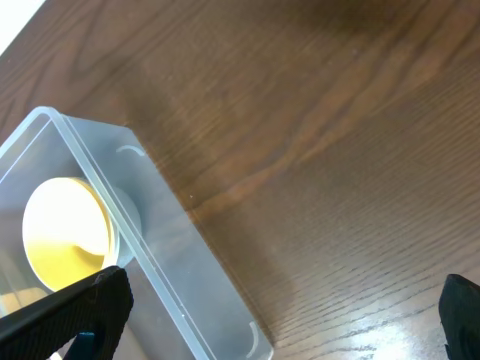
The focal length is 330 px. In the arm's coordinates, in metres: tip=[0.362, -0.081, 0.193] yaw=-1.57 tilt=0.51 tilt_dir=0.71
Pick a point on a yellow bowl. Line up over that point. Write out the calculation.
Yellow bowl: at (64, 228)
Spot straight below the gripper: (360, 208)
Gap right in the image ≈ -0.298 m
Gap up in the image ≈ -0.030 m
Image right, in the arm's axes = (cos(yaw), sin(yaw)) = (cos(-1.57), sin(-1.57)) = (0.001, -1.000)
Image up, in the arm's axes = (-sin(yaw), cos(yaw)) = (1.000, 0.001)
Move = gap right · image right + gap up · image up = -0.298 · (0.001, -1.000) + (-0.030) · (1.000, 0.001) = (-0.030, 0.298) m
New position = tip + move = (0.362, -0.081) + (-0.030, 0.298) = (0.332, 0.217) m
Length of the move = √((-0.030)² + 0.298²) = 0.300 m
Lined up to begin with (within 0.02 m)? 0.300 ≥ 0.02, so no
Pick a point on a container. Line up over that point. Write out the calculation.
Container: at (179, 270)
Spot straight below the gripper: (360, 208)
Gap right in the image ≈ -0.194 m
Gap up in the image ≈ -0.079 m
Image right, in the arm's axes = (cos(yaw), sin(yaw)) = (cos(-1.57), sin(-1.57)) = (0.001, -1.000)
Image up, in the arm's axes = (-sin(yaw), cos(yaw)) = (1.000, 0.001)
Move = gap right · image right + gap up · image up = -0.194 · (0.001, -1.000) + (-0.079) · (1.000, 0.001) = (-0.079, 0.194) m
New position = tip + move = (0.362, -0.081) + (-0.079, 0.194) = (0.283, 0.113) m
Length of the move = √((-0.079)² + 0.194²) = 0.209 m
Lined up to begin with (within 0.02 m)? 0.209 ≥ 0.02, so no
